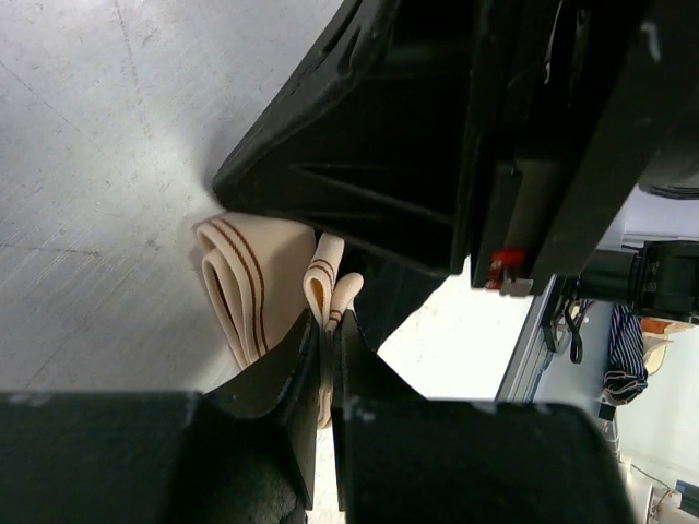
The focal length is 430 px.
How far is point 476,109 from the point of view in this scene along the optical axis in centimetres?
7.5

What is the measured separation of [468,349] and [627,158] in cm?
26.5

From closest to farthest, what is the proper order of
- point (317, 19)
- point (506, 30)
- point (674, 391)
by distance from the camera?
point (506, 30)
point (317, 19)
point (674, 391)

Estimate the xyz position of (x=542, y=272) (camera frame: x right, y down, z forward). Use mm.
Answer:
(45, 1, 99)

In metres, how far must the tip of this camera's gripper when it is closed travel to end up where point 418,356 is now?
0.128

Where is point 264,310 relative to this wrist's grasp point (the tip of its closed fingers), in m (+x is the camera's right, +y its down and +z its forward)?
(-0.022, -0.003, -0.009)

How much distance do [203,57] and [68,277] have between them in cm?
7.8

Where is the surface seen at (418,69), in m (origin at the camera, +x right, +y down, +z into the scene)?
(0.013, -0.036, 0.079)

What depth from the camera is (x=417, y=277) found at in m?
0.217

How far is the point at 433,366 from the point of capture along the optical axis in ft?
0.910

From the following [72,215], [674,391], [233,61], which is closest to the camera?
[72,215]

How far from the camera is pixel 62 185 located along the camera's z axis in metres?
0.110

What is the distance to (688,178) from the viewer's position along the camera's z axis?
84mm

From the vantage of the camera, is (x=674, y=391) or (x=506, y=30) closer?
(x=506, y=30)

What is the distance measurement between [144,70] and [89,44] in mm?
15

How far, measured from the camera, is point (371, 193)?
0.377ft

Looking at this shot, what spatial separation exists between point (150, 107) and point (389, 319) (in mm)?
137

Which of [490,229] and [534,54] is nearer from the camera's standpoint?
[534,54]

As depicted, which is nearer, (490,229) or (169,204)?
(490,229)

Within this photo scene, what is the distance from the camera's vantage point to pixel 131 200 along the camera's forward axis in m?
0.124

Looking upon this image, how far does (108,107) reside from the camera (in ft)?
0.382

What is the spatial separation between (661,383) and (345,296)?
2260 mm

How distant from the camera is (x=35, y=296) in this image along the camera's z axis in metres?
0.109

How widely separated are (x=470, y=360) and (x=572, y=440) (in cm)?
30.7

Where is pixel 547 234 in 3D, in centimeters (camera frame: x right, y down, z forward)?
(4.1, -0.7, 8.8)

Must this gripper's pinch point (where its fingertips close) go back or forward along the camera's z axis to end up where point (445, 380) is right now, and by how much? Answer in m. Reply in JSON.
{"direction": "forward", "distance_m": 0.145}

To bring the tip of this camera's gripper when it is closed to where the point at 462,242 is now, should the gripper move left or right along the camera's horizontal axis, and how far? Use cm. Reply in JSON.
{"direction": "right", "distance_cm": 3.5}
